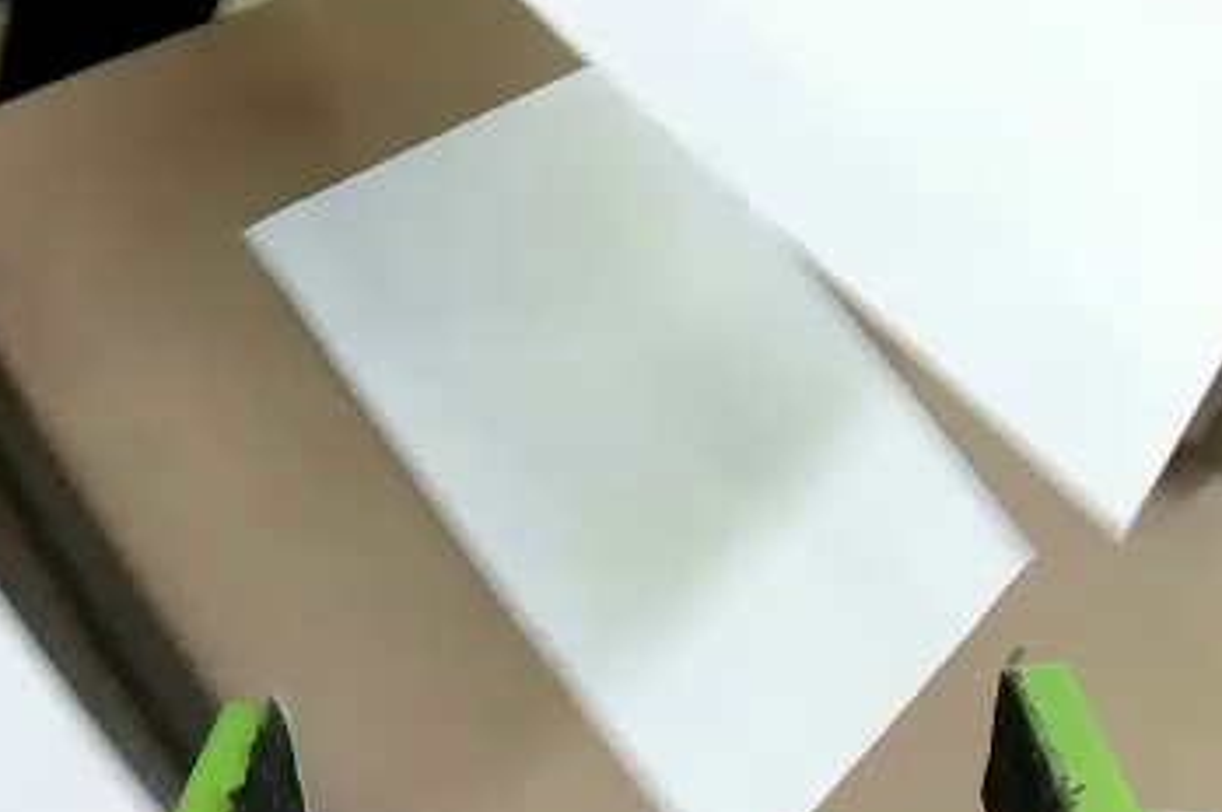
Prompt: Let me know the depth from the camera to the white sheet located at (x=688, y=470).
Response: approx. 48.2 centimeters

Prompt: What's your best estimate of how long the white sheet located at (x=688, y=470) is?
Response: approx. 29.2 centimeters

